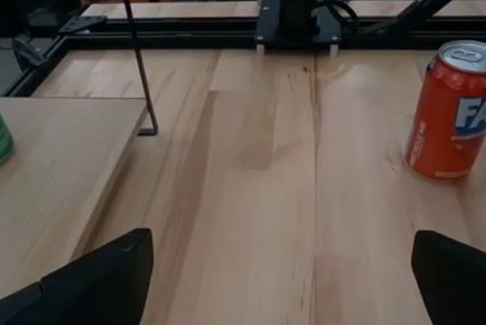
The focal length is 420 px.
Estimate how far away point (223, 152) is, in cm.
46.9
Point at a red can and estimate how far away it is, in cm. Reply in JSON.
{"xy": [464, 84], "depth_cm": 34.3}
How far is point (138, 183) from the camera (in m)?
0.439
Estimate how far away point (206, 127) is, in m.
0.505
